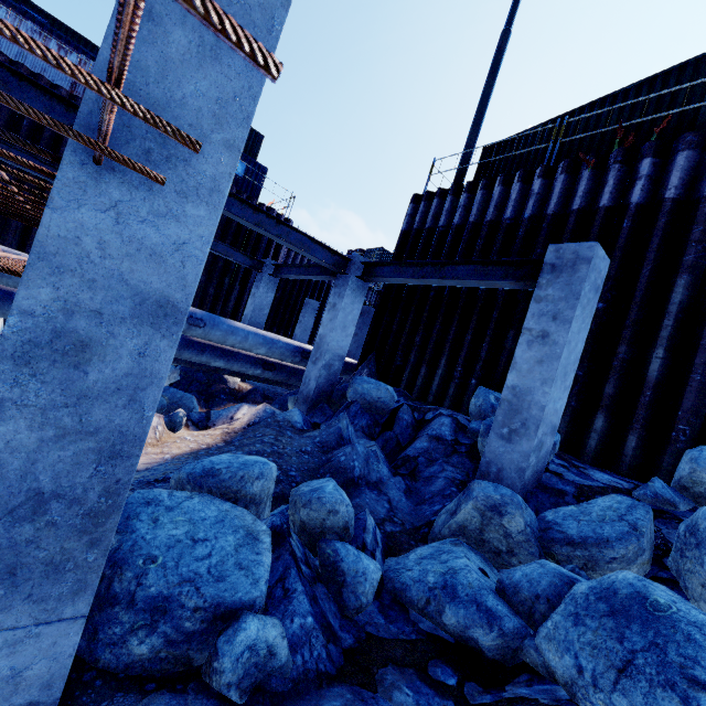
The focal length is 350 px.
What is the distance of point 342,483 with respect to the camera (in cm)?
475

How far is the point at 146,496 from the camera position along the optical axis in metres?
2.56

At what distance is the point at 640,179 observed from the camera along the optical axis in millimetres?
6586

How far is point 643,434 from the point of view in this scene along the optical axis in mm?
5684

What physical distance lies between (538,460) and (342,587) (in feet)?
10.6

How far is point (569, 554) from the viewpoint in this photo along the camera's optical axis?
3.30 m

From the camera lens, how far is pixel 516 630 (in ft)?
7.95

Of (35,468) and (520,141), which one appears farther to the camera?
(520,141)

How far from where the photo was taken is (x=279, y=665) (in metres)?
1.96

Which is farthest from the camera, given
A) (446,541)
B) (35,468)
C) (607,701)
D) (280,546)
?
(446,541)

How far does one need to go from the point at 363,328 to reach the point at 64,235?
46.5 feet

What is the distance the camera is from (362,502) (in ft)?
14.7

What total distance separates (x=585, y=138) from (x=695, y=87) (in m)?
2.08

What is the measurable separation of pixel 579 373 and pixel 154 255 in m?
7.12

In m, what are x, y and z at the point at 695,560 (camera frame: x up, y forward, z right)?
(-1.82, 3.09, 3.00)

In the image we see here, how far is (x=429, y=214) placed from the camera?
34.4 ft

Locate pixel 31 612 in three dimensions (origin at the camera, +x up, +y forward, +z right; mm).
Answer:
(-1158, 1573, -1433)

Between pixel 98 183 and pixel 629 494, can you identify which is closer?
pixel 98 183

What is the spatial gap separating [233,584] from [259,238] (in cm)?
1649

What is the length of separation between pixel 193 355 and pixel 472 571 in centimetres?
821

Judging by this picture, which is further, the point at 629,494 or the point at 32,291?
the point at 629,494

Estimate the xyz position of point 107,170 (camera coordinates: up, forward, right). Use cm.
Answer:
(75, 145, -101)

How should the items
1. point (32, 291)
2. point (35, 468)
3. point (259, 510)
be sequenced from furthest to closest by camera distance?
point (259, 510) > point (35, 468) > point (32, 291)
